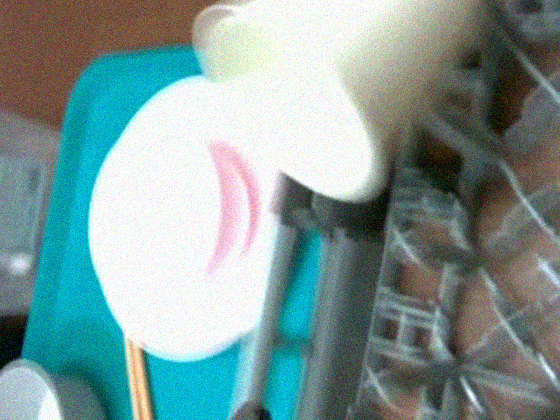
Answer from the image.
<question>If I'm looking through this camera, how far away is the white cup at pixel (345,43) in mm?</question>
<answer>around 177 mm</answer>
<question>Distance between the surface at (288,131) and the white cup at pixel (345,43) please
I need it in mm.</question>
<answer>around 44 mm</answer>
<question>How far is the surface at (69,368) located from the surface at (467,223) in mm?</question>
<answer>around 349 mm</answer>
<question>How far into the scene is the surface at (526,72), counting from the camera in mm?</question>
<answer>around 277 mm</answer>
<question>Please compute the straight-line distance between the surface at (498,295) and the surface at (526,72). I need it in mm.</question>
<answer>around 108 mm</answer>
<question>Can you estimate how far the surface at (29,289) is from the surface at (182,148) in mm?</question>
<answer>around 237 mm</answer>
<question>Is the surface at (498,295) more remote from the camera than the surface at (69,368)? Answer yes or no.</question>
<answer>no</answer>
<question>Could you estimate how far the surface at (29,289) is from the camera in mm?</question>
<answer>around 504 mm</answer>
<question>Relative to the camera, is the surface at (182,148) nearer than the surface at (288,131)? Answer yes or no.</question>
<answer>no</answer>
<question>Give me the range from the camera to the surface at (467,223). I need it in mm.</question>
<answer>around 284 mm</answer>
